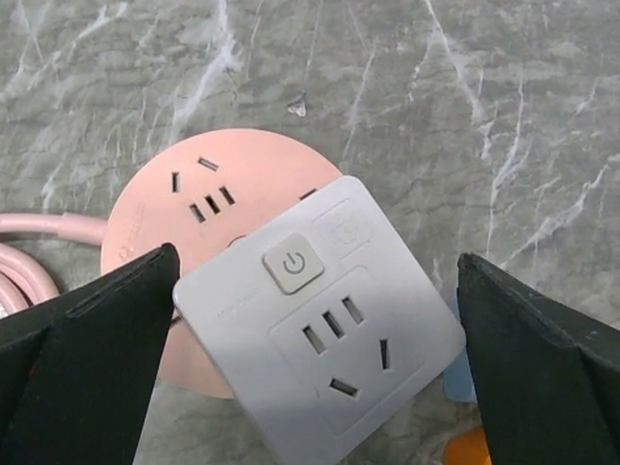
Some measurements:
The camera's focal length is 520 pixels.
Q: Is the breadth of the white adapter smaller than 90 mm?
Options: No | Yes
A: Yes
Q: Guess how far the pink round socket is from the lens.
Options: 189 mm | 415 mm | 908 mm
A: 189 mm
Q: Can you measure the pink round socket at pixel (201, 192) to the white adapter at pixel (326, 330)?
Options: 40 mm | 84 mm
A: 84 mm
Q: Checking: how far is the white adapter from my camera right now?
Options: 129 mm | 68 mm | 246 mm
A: 129 mm
